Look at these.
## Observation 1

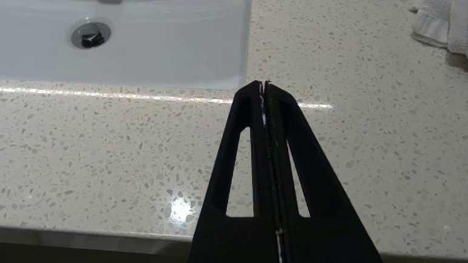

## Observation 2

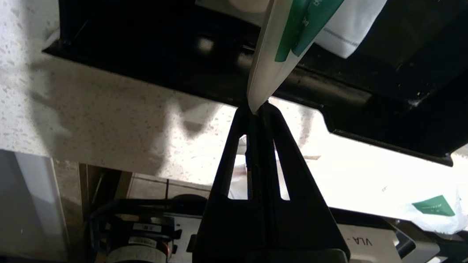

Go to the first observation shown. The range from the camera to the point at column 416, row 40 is 12.0 inches.
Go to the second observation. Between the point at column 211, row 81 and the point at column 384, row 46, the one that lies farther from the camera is the point at column 384, row 46.
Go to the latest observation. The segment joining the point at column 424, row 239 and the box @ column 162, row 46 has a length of 23.0 inches.
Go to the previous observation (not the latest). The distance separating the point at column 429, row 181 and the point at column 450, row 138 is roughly 1.5 inches.
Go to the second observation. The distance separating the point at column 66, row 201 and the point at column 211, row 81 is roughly 36.1 inches.
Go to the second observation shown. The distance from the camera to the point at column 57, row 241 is 41.0 inches.
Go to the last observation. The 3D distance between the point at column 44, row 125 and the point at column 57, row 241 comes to 40.5 inches.
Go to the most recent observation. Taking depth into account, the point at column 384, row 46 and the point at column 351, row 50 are 1.0 inches apart.
